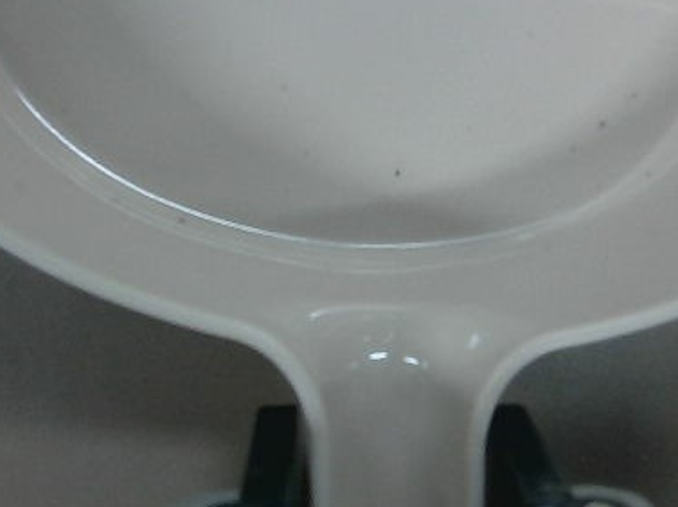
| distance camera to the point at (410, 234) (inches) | 7.4 |
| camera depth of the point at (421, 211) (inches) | 7.4 |
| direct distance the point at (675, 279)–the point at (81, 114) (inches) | 5.0 |
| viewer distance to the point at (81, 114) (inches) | 7.2 |
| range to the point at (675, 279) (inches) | 6.1 |
